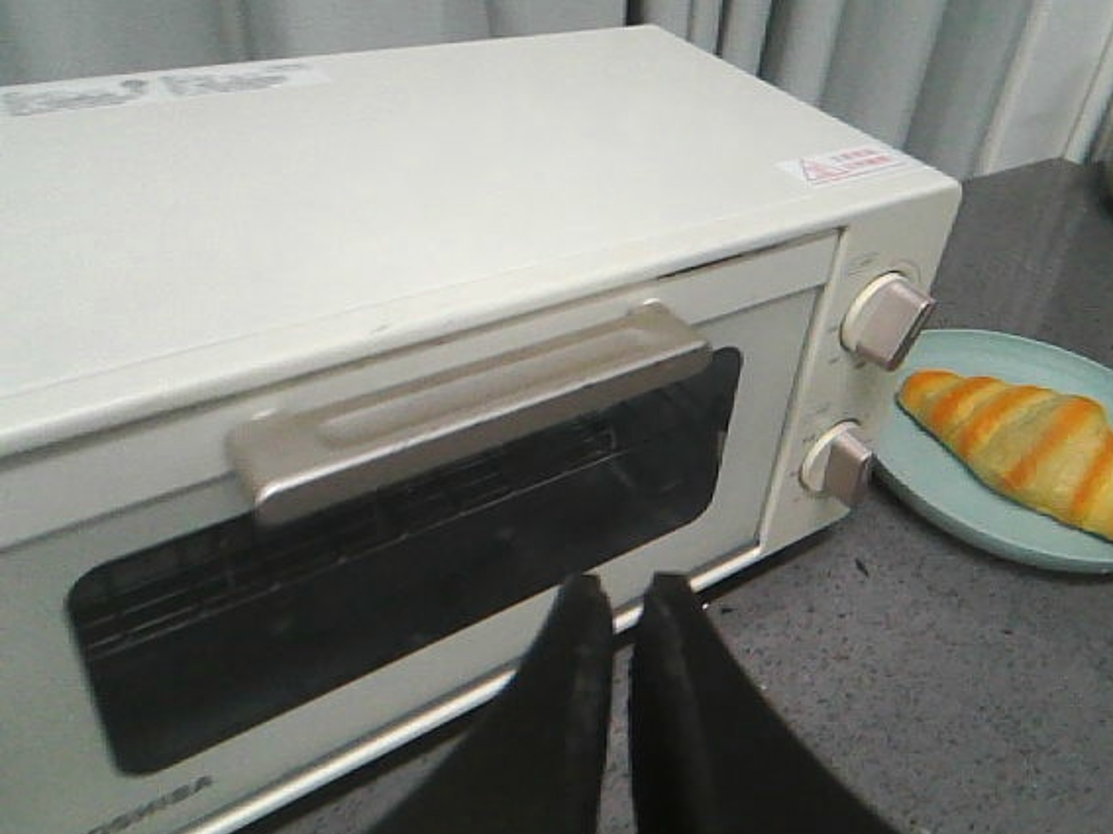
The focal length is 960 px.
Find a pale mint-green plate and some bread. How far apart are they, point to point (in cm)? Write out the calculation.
Pale mint-green plate: at (923, 471), depth ≈ 53.9 cm
Bread: at (1041, 446), depth ≈ 51.4 cm
Offset in the image plane ≈ 5.6 cm
Depth offset = 53.9 − 51.4 = 2.5 cm
Total distance = √(offset in the image plane² + depth offset²) = √(5.6² + 2.5²) = 6.1 cm
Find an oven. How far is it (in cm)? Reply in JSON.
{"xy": [346, 399], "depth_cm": 24.9}
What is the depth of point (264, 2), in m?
0.501
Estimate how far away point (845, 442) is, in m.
0.411
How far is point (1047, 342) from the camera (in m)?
0.669
